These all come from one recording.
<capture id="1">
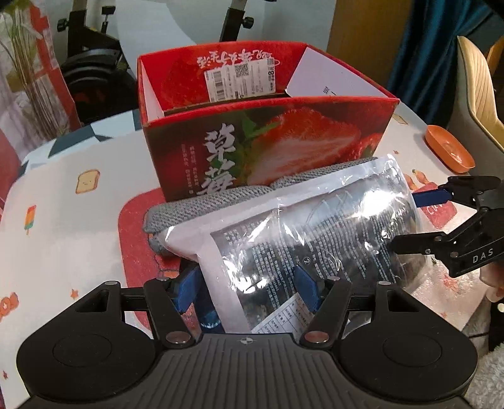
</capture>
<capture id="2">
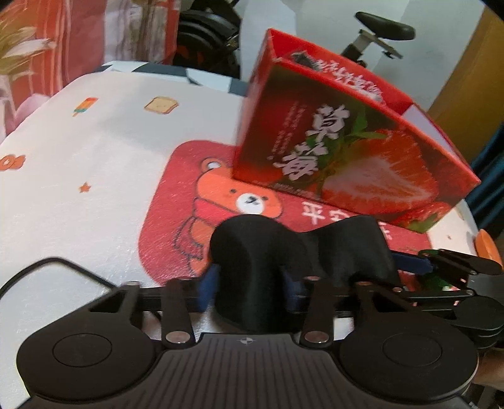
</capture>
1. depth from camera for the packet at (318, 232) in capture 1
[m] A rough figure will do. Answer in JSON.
{"value_m": 0.16}
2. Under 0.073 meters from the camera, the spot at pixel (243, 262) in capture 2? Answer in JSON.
{"value": false}
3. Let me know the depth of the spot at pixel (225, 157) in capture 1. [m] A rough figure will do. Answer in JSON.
{"value_m": 0.22}
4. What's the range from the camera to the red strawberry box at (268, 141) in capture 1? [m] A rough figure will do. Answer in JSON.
{"value_m": 0.22}
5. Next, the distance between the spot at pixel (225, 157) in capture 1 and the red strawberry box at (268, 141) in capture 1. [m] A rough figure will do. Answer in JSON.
{"value_m": 0.04}
